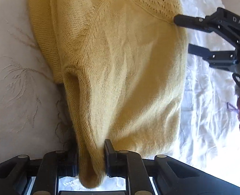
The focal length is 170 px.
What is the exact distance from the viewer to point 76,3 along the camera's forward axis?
9.5 centimetres

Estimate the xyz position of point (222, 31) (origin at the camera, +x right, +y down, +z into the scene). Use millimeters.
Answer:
(102, -63, 137)

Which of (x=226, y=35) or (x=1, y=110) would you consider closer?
(x=1, y=110)

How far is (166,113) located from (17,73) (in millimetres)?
145

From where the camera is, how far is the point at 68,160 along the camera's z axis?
9.0 cm

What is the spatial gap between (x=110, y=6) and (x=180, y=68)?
0.103m

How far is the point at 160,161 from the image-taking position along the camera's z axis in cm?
8.9

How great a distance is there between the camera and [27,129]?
0.325ft

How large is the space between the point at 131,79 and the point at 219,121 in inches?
14.18

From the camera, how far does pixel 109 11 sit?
0.127 meters

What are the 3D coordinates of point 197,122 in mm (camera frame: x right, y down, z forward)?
(145, 43, 295)

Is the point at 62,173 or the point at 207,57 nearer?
the point at 62,173

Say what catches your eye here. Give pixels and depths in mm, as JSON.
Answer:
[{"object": "yellow knit sweater", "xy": [117, 66], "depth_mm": 132}]

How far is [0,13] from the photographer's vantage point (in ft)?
0.294

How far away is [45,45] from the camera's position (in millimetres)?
108

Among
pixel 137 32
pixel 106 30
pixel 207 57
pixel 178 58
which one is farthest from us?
pixel 207 57

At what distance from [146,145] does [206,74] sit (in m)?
0.272

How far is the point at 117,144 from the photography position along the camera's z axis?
0.449ft
